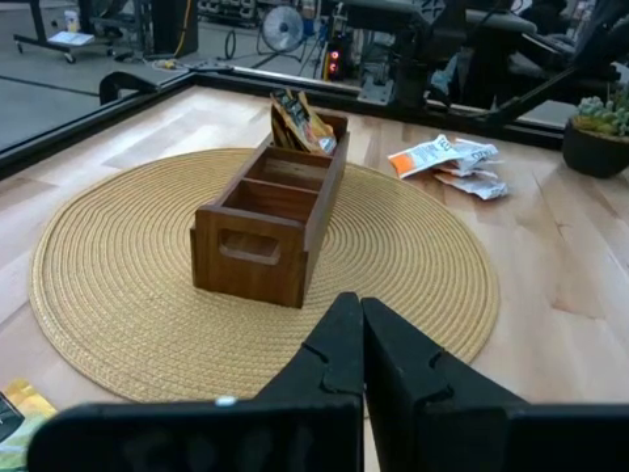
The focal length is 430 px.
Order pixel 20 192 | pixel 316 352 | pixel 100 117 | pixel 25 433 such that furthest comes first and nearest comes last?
pixel 100 117, pixel 20 192, pixel 25 433, pixel 316 352

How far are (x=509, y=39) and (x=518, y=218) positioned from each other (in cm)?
59.0

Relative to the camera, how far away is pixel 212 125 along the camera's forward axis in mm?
574

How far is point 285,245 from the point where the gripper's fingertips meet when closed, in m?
0.169

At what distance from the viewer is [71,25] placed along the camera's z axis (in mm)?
3220

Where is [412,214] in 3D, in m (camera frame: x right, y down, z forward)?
(0.098, -0.022, 0.424)

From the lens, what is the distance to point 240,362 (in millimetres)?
250

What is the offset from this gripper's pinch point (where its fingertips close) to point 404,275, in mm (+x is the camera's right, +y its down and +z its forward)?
(59, 12, 228)

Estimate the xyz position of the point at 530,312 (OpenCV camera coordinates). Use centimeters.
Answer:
(16.4, 5.8, 31.6)

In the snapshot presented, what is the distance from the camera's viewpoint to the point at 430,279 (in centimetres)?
33.7

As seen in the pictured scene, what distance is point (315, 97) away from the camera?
708mm

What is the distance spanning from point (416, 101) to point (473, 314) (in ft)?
1.500

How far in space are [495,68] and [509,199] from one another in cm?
54.1

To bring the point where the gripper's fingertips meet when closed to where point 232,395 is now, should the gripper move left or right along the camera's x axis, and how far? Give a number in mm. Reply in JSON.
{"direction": "left", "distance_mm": 58}

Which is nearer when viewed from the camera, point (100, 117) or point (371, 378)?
point (371, 378)

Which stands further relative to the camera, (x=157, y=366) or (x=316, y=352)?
(x=157, y=366)

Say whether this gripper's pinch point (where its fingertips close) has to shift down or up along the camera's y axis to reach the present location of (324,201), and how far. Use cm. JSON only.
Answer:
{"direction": "up", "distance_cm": 4.6}

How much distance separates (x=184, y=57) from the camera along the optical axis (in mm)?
3383

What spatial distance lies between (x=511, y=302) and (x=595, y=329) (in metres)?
0.061

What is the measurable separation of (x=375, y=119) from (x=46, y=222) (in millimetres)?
485

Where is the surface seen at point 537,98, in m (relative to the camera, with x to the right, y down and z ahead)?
(0.352, -0.215, 0.656)

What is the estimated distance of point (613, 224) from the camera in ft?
1.497

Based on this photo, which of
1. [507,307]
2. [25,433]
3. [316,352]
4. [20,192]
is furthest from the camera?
[20,192]

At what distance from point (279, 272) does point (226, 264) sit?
37 millimetres

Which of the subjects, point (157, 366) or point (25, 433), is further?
point (157, 366)

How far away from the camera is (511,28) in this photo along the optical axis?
0.842 meters

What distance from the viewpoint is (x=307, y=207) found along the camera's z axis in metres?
0.343
